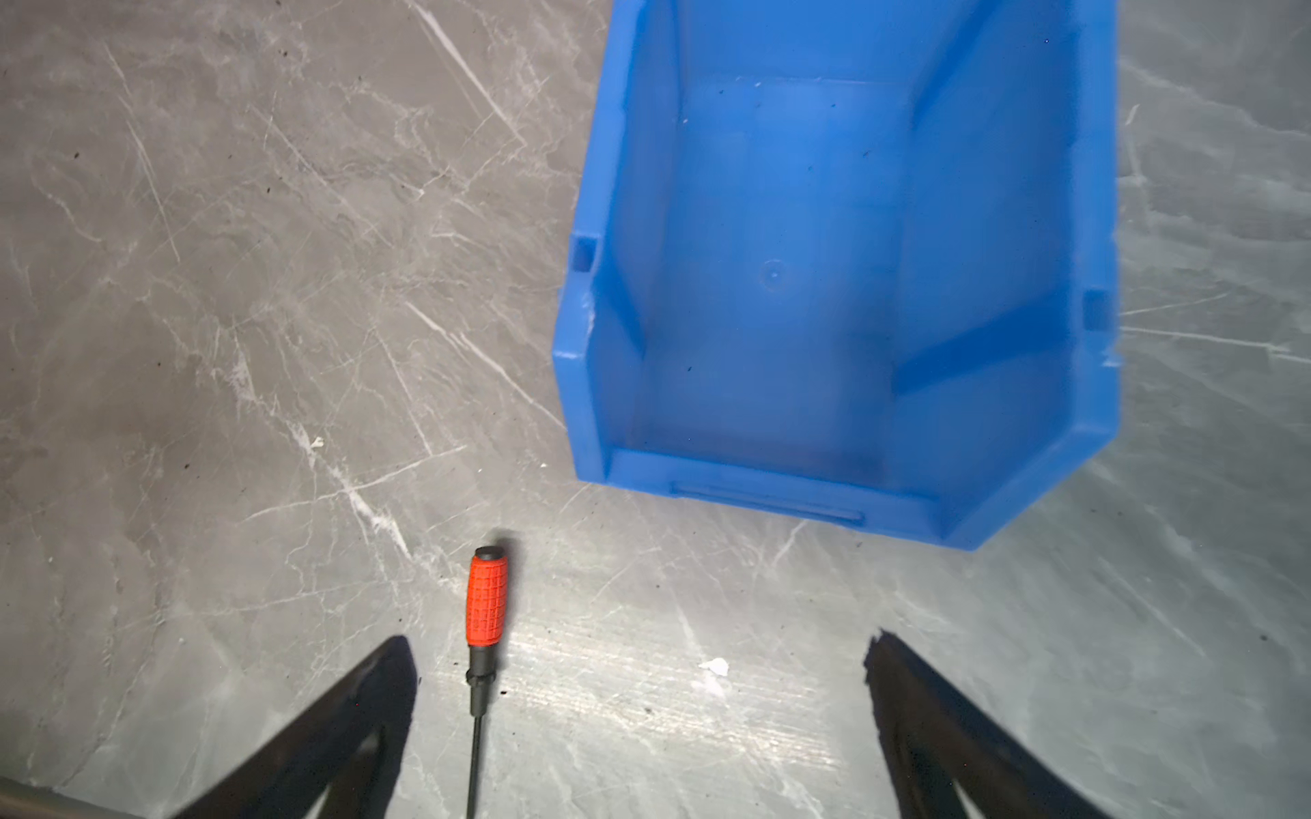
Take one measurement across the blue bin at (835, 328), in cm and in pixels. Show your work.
Real size: about 15.1 cm
Edges: (567, 274), (1116, 274)
Size in pixels = 1116 - 567 = 549 px
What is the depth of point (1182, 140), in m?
0.232
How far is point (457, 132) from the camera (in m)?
0.286
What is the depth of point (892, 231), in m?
0.241
